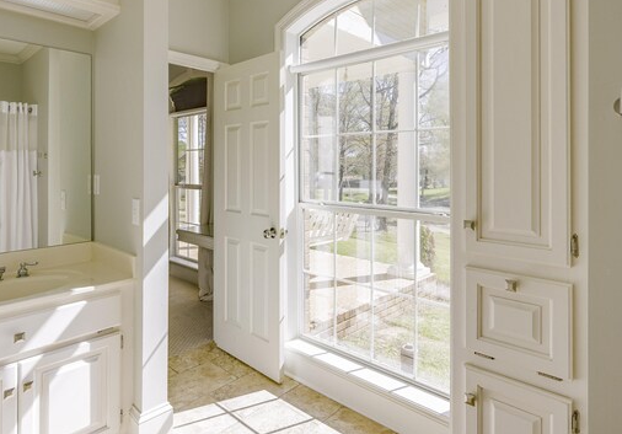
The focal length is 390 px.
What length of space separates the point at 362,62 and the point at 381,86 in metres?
0.22

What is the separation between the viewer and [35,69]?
2.07m

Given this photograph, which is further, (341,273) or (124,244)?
(341,273)

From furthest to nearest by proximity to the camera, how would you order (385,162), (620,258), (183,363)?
(183,363), (385,162), (620,258)

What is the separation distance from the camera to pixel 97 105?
7.49 feet

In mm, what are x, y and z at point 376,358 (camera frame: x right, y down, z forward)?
(402, 875, 2510)

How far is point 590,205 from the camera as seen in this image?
3.58ft

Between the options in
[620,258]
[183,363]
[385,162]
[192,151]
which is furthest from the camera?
[192,151]

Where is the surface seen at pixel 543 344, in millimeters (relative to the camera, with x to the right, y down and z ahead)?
(670, 367, 1194)

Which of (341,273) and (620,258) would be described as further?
(341,273)

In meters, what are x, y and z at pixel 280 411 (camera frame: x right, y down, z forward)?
(-0.19, 1.16, 2.41)

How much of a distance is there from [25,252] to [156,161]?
0.93 m

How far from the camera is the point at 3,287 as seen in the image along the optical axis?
1.84 meters

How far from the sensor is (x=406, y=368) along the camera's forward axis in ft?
7.79

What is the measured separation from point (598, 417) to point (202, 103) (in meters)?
4.43

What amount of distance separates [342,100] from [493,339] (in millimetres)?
1739

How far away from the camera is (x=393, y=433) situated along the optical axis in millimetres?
2236

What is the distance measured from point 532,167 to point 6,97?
8.06ft

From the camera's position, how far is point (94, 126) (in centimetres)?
232

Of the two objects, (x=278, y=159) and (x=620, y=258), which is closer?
(x=620, y=258)

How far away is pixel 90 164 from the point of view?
7.62 feet

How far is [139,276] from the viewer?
1963 mm

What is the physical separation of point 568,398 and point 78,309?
1.89 m
